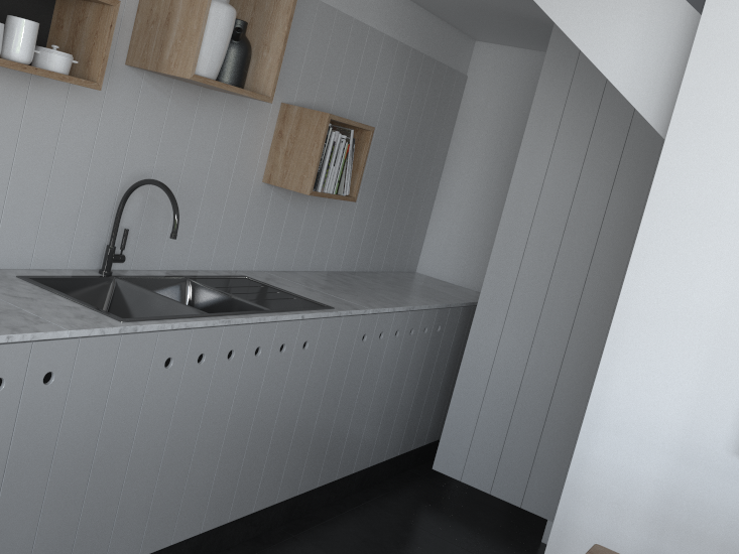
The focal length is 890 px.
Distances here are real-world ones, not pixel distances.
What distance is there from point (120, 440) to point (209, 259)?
1.18 metres

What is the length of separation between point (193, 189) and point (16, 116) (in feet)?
2.90

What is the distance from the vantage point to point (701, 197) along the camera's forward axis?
265 centimetres

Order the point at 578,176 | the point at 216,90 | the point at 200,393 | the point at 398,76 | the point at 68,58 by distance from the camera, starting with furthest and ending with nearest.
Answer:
the point at 398,76
the point at 578,176
the point at 216,90
the point at 200,393
the point at 68,58

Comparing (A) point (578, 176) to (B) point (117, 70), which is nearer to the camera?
(B) point (117, 70)

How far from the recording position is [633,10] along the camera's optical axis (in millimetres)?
2896

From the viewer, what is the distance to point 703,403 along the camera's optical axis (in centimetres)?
265

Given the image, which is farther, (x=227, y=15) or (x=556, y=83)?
(x=556, y=83)

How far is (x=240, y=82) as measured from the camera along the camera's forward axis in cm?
308

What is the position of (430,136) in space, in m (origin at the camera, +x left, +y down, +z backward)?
(-0.34, -0.79, -5.01)

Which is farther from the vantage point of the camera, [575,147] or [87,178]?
[575,147]

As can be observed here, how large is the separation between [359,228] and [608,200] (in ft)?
4.17

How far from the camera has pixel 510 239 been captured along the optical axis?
13.7 ft

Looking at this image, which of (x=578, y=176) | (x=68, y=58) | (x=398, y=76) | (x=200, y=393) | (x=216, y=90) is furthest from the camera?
(x=398, y=76)

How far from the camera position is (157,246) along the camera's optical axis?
10.8 feet

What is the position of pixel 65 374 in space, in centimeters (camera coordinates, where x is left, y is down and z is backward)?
(78, 25, -226)

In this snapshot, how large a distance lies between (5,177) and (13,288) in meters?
0.36

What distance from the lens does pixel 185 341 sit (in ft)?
8.72

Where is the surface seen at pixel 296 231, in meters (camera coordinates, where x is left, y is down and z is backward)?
(0.34, -0.21, -4.09)

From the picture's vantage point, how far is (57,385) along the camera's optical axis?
2252 millimetres

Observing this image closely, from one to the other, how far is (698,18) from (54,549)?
2467 mm

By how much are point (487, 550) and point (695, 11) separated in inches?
91.0

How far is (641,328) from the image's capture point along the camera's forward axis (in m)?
2.73
